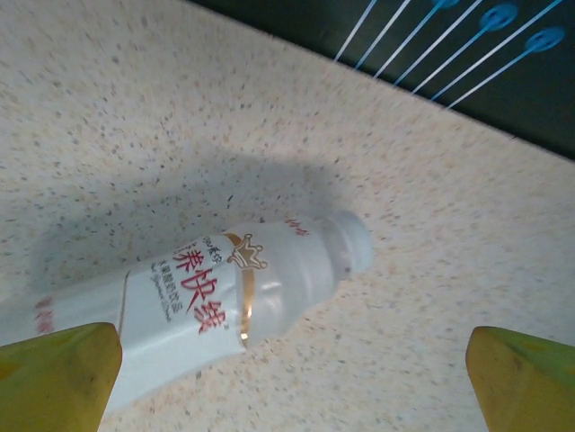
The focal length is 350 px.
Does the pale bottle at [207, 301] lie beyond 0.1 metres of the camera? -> Yes
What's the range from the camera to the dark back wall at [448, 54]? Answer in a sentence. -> From the lens, the dark back wall at [448, 54] is about 0.251 metres away.
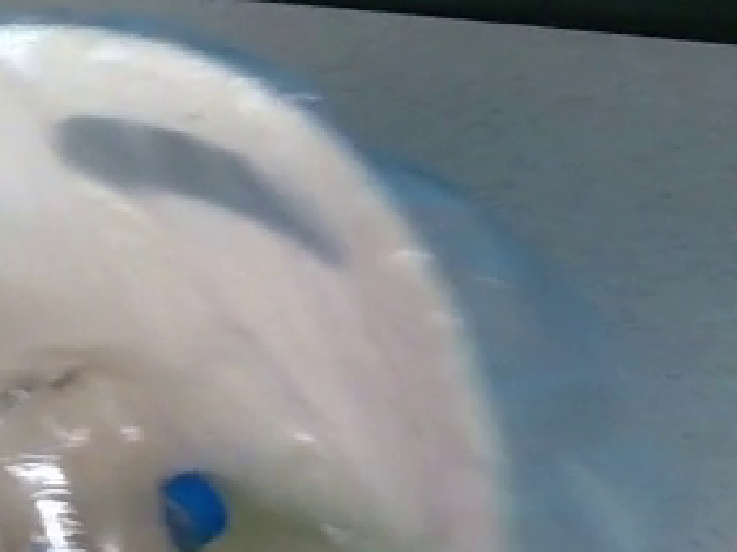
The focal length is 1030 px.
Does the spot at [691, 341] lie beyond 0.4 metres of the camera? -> Yes
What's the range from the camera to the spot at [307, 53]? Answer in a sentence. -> From the lens, the spot at [307, 53] is about 0.641 metres away.
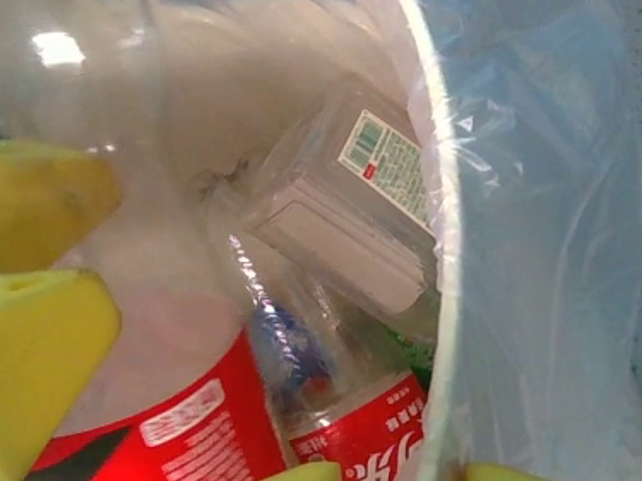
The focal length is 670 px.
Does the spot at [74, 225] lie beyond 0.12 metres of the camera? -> Yes
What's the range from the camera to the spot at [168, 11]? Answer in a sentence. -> From the lens, the spot at [168, 11] is about 0.231 metres away.
